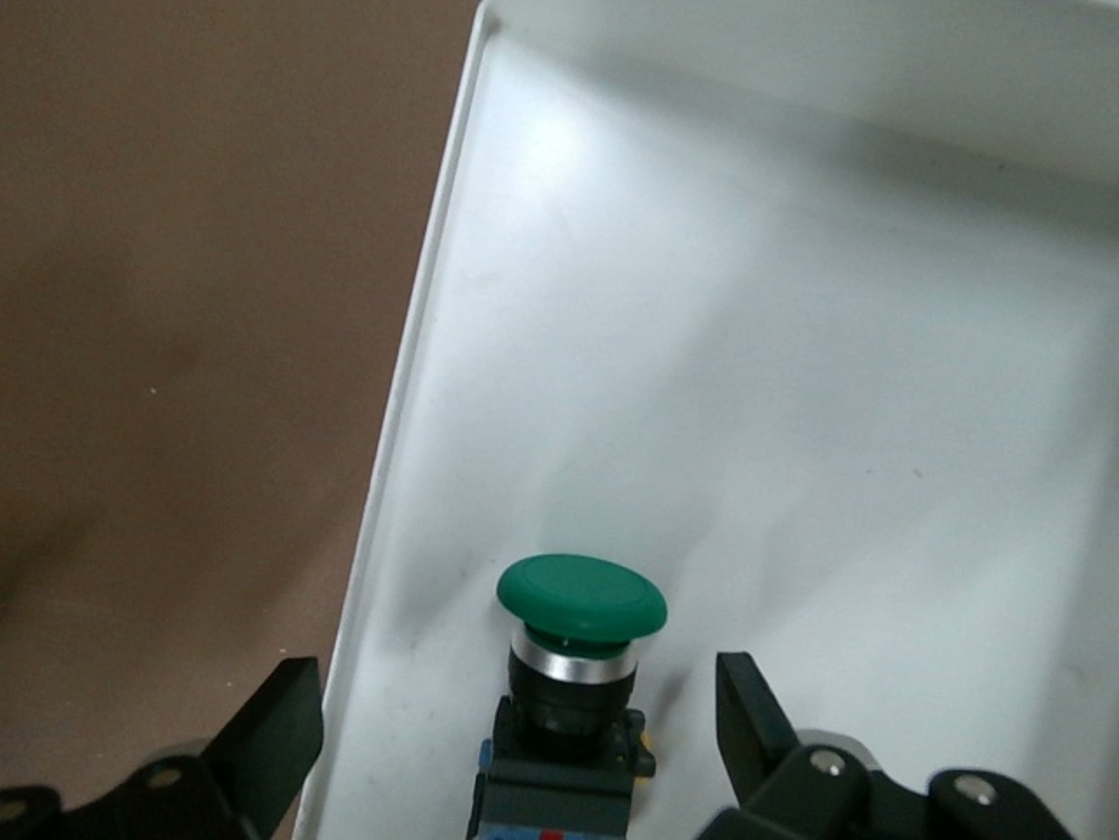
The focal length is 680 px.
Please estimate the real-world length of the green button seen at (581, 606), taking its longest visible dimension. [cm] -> 3.9
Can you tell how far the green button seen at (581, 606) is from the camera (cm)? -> 14.6
